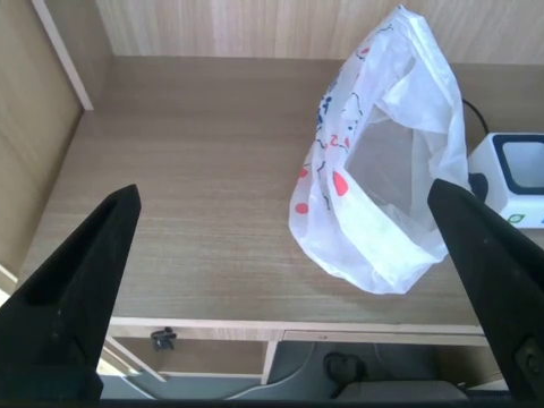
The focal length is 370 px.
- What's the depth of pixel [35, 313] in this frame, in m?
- 0.071 meters
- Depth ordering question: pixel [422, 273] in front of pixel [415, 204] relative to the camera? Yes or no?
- Yes
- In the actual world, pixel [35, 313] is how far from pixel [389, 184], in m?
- 0.490 meters
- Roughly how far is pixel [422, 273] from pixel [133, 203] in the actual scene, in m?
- 0.355 meters
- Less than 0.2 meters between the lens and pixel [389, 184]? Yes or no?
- No
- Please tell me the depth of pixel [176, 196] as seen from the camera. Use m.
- 0.481 meters
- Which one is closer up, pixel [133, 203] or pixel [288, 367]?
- Pixel [133, 203]
